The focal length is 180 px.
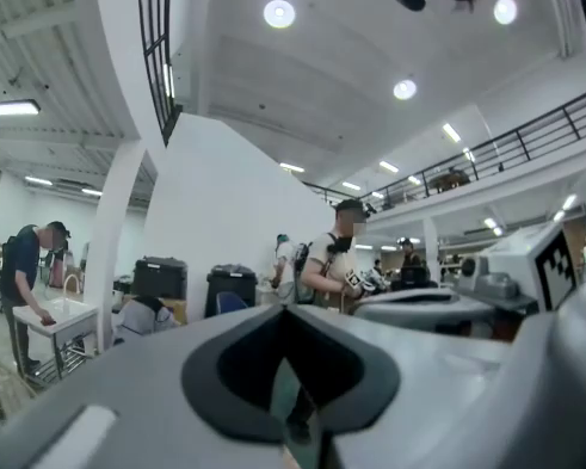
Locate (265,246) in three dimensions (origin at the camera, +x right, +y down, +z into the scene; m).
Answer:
(-0.455, 0.201, 2.957)

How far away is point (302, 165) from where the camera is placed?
317.29 inches

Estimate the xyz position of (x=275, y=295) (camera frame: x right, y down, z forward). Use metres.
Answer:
(-0.248, 0.877, 2.515)

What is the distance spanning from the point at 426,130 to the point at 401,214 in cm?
336.7

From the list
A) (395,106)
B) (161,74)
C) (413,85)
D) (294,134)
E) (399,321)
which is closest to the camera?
(399,321)

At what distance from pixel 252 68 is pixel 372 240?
7080 millimetres

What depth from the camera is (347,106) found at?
474.4cm

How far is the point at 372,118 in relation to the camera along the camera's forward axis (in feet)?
16.399

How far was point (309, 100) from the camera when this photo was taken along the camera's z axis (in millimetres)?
4680

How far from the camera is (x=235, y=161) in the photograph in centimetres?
286.2

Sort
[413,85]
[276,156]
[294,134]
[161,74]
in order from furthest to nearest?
[276,156] → [294,134] → [413,85] → [161,74]

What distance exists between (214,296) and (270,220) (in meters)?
1.619

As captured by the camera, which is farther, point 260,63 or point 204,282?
point 260,63

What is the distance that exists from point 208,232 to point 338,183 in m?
7.019

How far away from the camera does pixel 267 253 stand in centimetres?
296.0

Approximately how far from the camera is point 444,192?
3.462 meters

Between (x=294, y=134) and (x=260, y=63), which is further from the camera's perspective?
(x=294, y=134)

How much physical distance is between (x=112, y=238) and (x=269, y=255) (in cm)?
218.7

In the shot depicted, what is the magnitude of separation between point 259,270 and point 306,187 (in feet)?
6.039

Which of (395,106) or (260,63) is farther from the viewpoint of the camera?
(395,106)

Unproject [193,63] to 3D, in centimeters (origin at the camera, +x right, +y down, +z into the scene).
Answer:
(-207.6, -363.3, 249.1)

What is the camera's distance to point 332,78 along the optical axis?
150.74 inches

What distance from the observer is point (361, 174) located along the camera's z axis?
8096 millimetres
